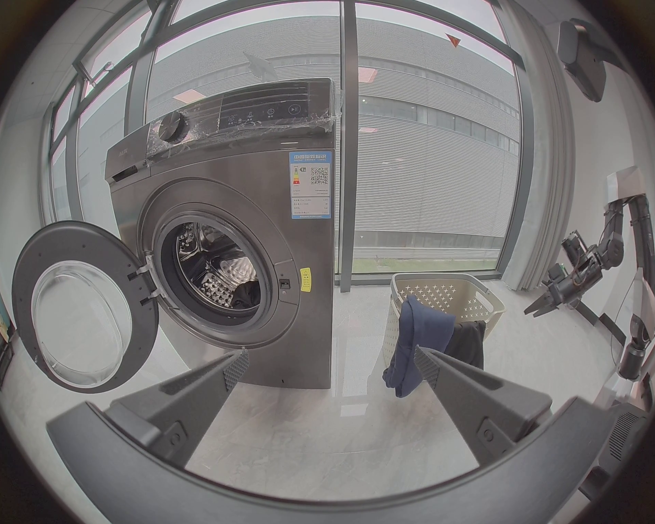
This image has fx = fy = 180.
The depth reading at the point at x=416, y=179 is 97.3 centimetres.
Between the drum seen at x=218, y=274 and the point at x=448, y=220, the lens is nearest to the drum seen at x=218, y=274.
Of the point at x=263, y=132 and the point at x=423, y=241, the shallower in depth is the point at x=263, y=132.
